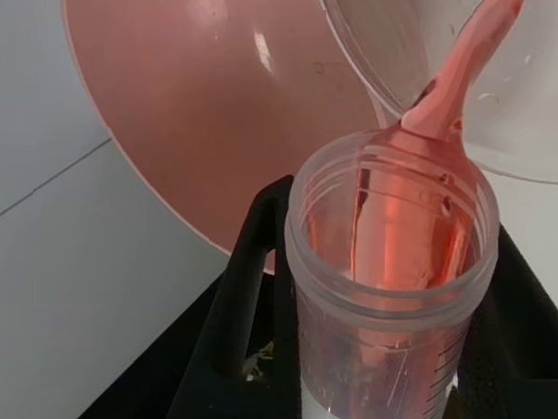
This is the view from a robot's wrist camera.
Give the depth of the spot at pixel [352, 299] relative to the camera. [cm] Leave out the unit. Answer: 8.7
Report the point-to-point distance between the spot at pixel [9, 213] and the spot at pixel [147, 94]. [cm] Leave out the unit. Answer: 17.4
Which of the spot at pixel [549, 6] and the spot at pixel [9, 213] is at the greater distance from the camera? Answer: spot at pixel [9, 213]
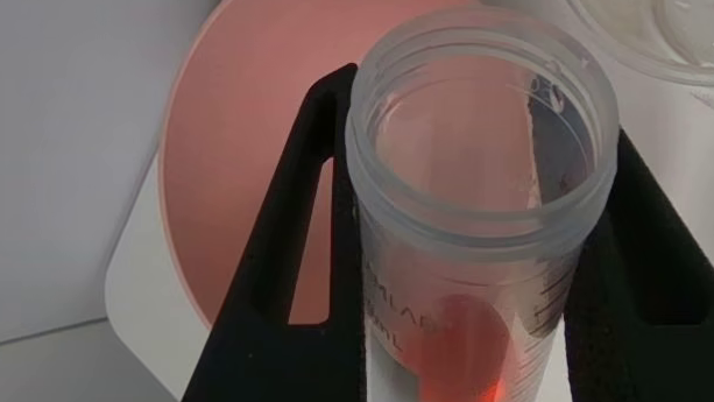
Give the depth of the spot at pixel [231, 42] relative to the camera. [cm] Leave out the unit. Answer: 27.7
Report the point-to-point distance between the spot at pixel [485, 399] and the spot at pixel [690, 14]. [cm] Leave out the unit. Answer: 19.0
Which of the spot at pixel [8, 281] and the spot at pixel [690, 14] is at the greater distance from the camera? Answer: spot at pixel [8, 281]
